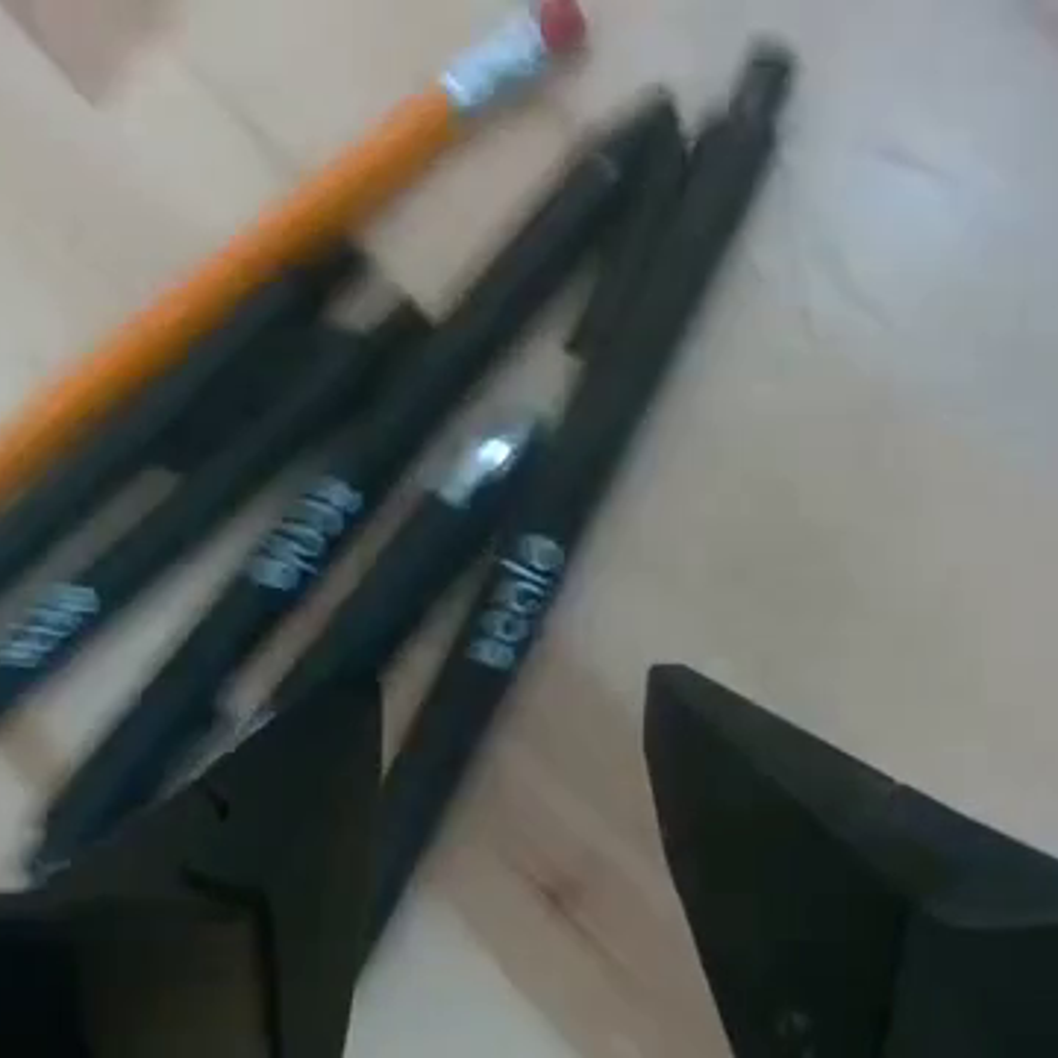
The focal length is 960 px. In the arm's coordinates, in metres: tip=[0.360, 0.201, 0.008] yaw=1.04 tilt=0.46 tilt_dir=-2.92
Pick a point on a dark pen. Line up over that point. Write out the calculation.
Dark pen: pixel (336, 386)
Spot straight below the gripper: (555, 666)
Offset right in the image ≈ -0.030 m
Offset up in the image ≈ 0.038 m
Image right, in the arm's axes = (cos(yaw), sin(yaw)) = (cos(1.04), sin(1.04)) = (0.506, 0.862)
Image up, in the arm's axes = (-sin(yaw), cos(yaw)) = (-0.862, 0.506)
Move = offset right × image right + offset up × image up = -0.030 × (0.506, 0.862) + 0.038 × (-0.862, 0.506) = (-0.048, -0.007) m
Target = tip + move = (0.360, 0.201) + (-0.048, -0.007) = (0.312, 0.194) m
Length of the move = √((-0.048)² + (-0.007)²) = 0.049 m
Lined up before moving (within 0.02 m)? 0.049 ≥ 0.02, so no
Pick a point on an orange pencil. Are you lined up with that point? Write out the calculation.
Orange pencil: pixel (386, 160)
Spot straight below the gripper: (555, 666)
Offset right in the image ≈ -0.024 m
Offset up in the image ≈ 0.069 m
Image right, in the arm's axes = (cos(yaw), sin(yaw)) = (cos(1.04), sin(1.04)) = (0.506, 0.862)
Image up, in the arm's axes = (-sin(yaw), cos(yaw)) = (-0.862, 0.506)
Move = offset right × image right + offset up × image up = -0.024 × (0.506, 0.862) + 0.069 × (-0.862, 0.506) = (-0.072, 0.014) m
Target = tip + move = (0.360, 0.201) + (-0.072, 0.014) = (0.288, 0.215) m
Length of the move = √((-0.072)² + 0.014²) = 0.073 m
Lined up (within 0.02 m)? 0.073 ≥ 0.02, so no
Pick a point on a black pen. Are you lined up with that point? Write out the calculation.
Black pen: pixel (621, 377)
Spot straight below the gripper: (555, 666)
Offset right in the image ≈ 0.009 m
Offset up in the image ≈ 0.038 m
Image right, in the arm's axes = (cos(yaw), sin(yaw)) = (cos(1.04), sin(1.04)) = (0.506, 0.862)
Image up, in the arm's axes = (-sin(yaw), cos(yaw)) = (-0.862, 0.506)
Move = offset right × image right + offset up × image up = 0.009 × (0.506, 0.862) + 0.038 × (-0.862, 0.506) = (-0.028, 0.027) m
Target = tip + move = (0.360, 0.201) + (-0.028, 0.027) = (0.332, 0.228) m
Length of the move = √((-0.028)² + 0.027²) = 0.039 m
Lined up (within 0.02 m)? 0.039 ≥ 0.02, so no
